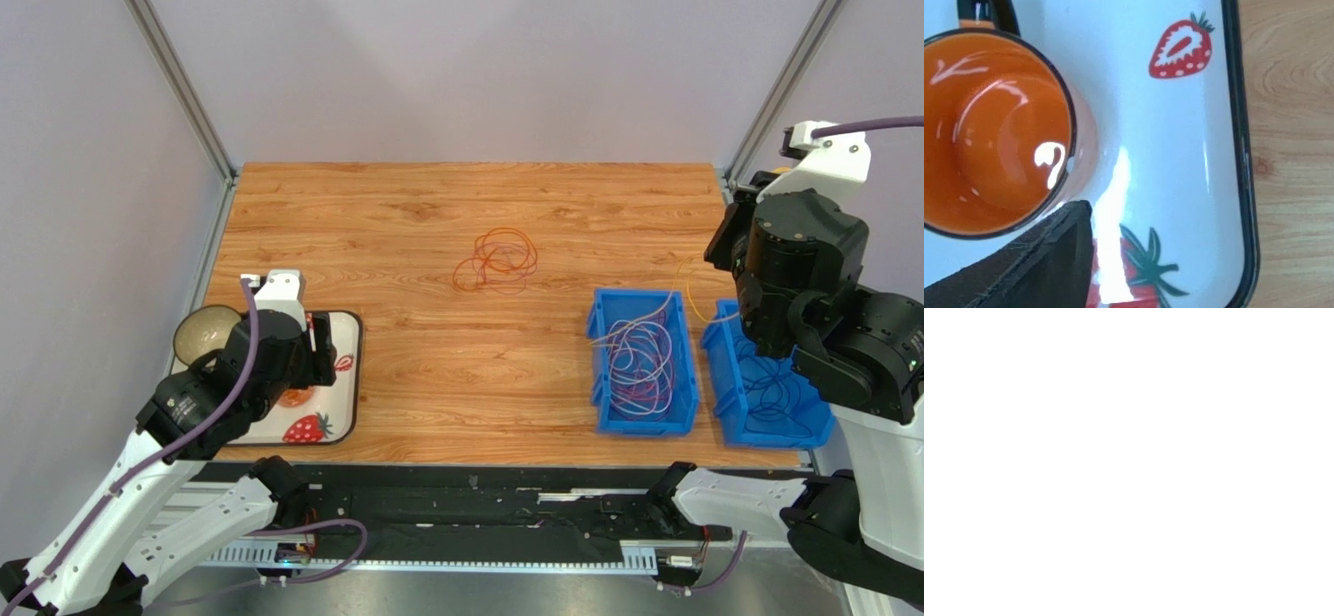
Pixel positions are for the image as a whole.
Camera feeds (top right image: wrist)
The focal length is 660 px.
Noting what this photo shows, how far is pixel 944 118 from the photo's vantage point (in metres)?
0.354

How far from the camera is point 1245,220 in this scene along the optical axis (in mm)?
356

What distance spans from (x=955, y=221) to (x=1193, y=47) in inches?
6.14

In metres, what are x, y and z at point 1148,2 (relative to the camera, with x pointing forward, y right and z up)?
(0.372, 0.012, 0.085)

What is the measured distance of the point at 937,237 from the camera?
37.9 cm

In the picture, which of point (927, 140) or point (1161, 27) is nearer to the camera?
point (927, 140)

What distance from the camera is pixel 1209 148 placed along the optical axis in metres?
0.365

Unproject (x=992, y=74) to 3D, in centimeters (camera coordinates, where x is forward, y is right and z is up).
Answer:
(35.7, -6.9, 4.2)

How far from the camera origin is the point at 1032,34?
378 mm

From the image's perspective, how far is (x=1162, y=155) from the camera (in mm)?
368

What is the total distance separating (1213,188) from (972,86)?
139mm

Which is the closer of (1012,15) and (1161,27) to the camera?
(1012,15)

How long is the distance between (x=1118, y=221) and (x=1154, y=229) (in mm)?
21

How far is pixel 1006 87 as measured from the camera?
1.214 ft

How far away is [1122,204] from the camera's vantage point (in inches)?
14.54

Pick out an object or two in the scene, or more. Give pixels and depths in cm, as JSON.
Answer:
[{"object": "orange mug", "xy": [973, 129], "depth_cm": 37.2}]

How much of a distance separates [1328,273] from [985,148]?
20.2 centimetres
